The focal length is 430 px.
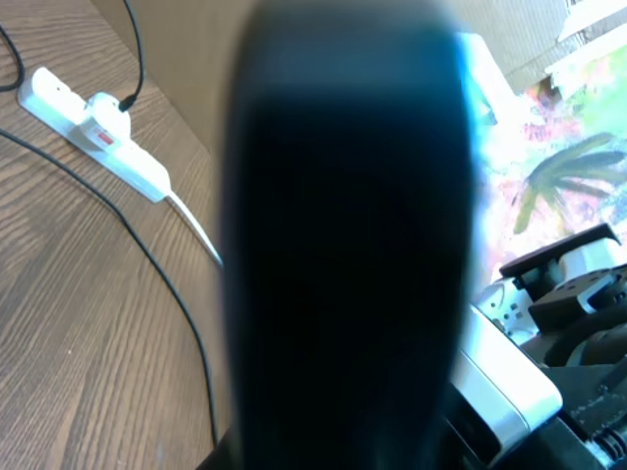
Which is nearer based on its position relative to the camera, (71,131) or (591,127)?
(71,131)

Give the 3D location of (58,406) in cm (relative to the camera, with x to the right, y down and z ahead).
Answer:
(-18.7, 12.6, 29.9)

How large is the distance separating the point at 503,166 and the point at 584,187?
224mm

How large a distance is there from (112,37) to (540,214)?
3.390 feet

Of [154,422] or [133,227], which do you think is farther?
[133,227]

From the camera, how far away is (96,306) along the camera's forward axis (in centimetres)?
38.3

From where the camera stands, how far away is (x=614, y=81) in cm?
91.9

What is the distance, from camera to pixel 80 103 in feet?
1.57

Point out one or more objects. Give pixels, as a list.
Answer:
- phone (346, 235)

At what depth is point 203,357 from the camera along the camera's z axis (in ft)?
1.62

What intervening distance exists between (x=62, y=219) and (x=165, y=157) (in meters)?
0.30

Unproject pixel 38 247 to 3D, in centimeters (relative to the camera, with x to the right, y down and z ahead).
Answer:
(-23.9, 1.1, 35.6)

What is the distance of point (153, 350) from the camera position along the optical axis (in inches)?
16.64

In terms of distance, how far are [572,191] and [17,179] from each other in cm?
113.1

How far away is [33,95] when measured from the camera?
0.42m

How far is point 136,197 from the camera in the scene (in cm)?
54.2

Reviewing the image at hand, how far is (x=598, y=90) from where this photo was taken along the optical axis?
0.93 metres

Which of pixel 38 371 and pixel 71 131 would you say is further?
pixel 71 131
